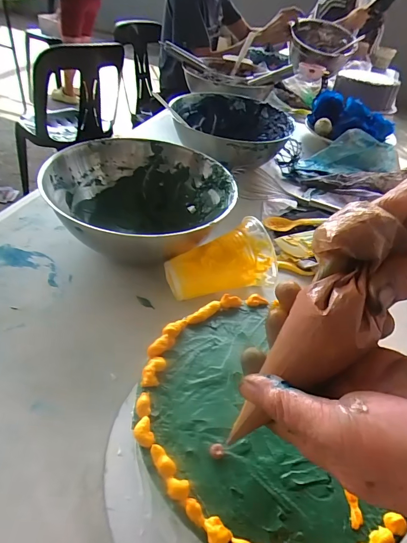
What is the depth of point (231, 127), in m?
0.66
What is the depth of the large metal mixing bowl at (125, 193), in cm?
48.8
